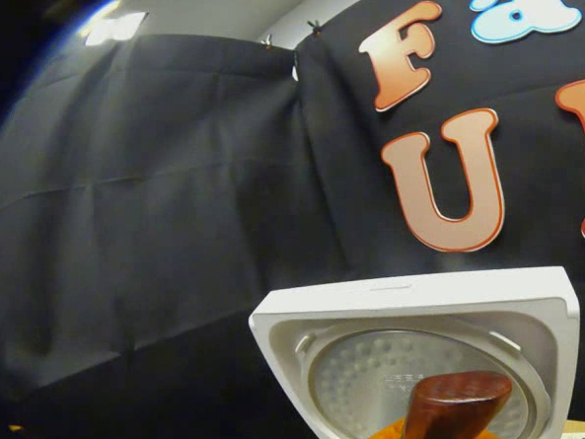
Q1. Tell me the distance from the viewpoint to point (378, 379). [centimetres]
A1. 19.1 cm.

Q2. Is point (371, 340) nearer the camera than point (488, 328), or is it the reverse?
A2. Point (488, 328).

Q3. Please determine whether point (450, 233) is closer to the camera than point (538, 375).
A3. No.

Q4. What distance separates point (520, 59) from the camera (centimetres)?
A4. 38.8 cm.

Q5. Give the depth of point (415, 367) relative to the camera. [centimetres]
A5. 17.0 cm.

Q6. Please give distance of point (450, 233) from point (538, 375). [centimetres]
A6. 47.0 cm.

